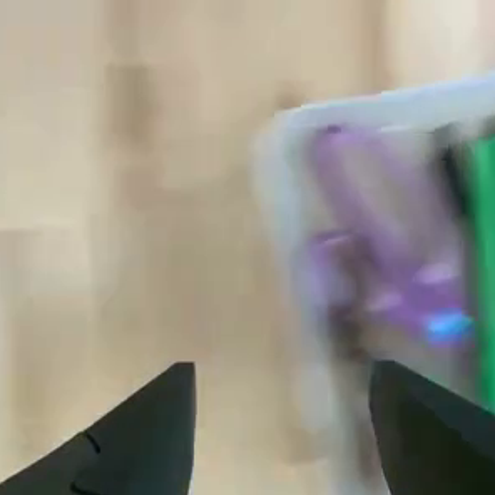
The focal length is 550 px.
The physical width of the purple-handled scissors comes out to 2.7 inches.
